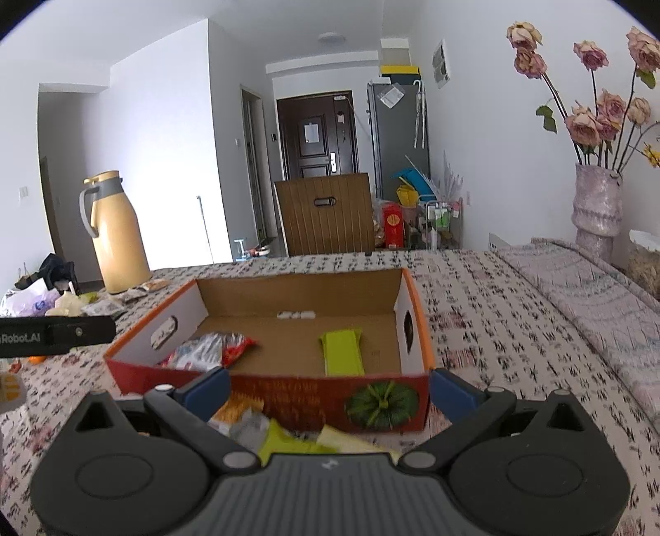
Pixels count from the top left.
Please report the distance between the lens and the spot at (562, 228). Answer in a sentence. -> The camera sees the spot at (562, 228) at a depth of 781 mm.
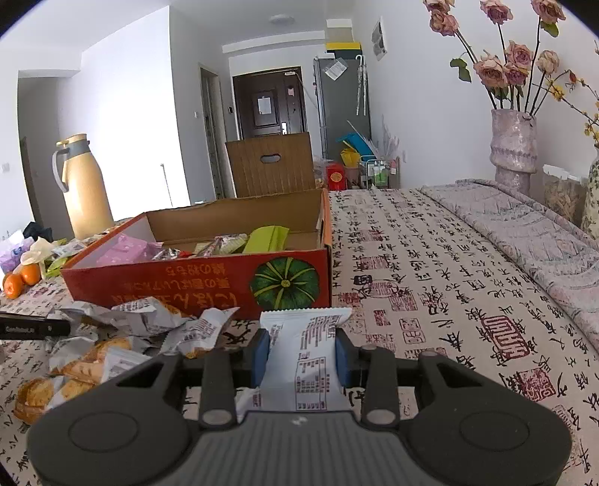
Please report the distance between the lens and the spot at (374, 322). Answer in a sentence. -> The camera sees the spot at (374, 322) at a depth of 238 mm.
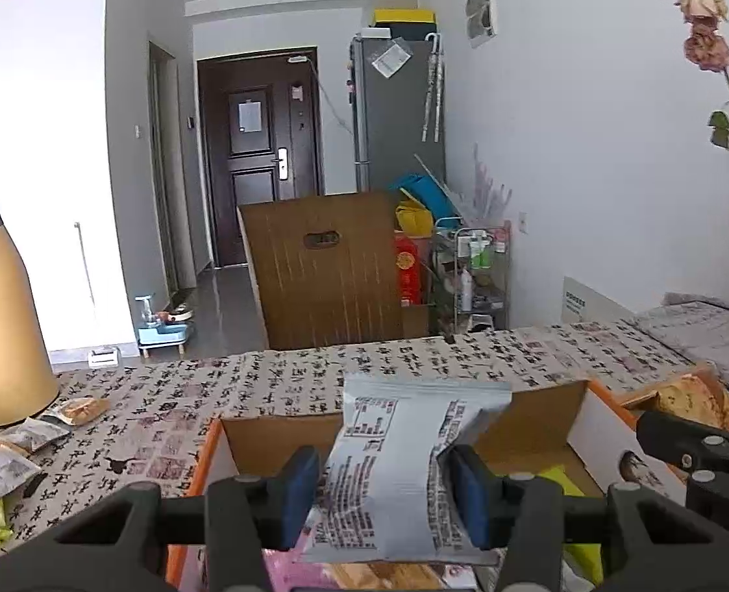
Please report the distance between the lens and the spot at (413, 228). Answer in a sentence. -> The camera sees the spot at (413, 228) at a depth of 2647 mm.
